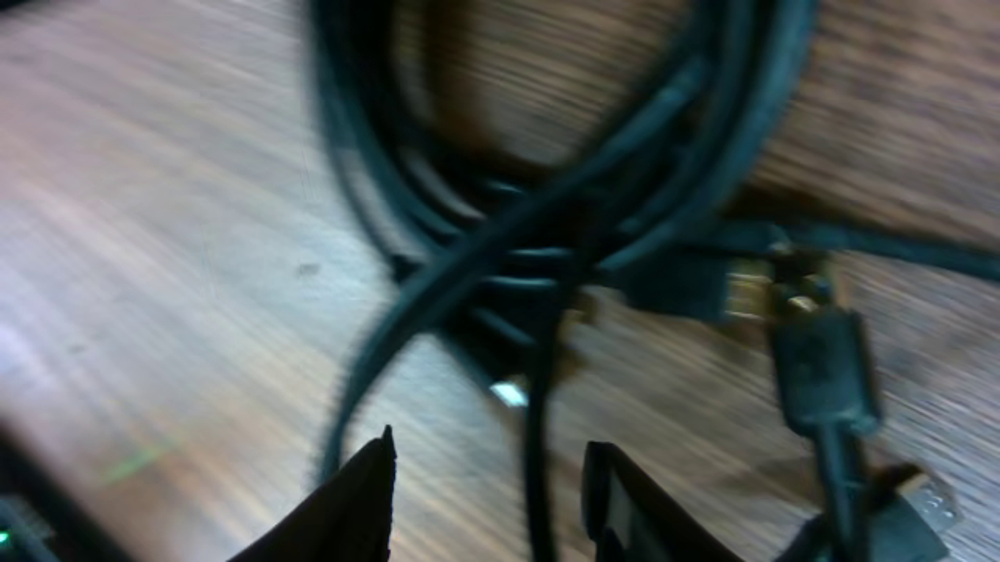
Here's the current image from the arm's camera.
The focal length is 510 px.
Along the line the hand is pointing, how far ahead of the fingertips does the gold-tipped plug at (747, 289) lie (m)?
0.017 m
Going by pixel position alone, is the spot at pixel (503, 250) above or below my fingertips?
above
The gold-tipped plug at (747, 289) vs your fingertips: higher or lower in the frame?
higher
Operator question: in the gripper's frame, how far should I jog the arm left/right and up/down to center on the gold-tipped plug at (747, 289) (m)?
right 0.049 m, then up 0.029 m
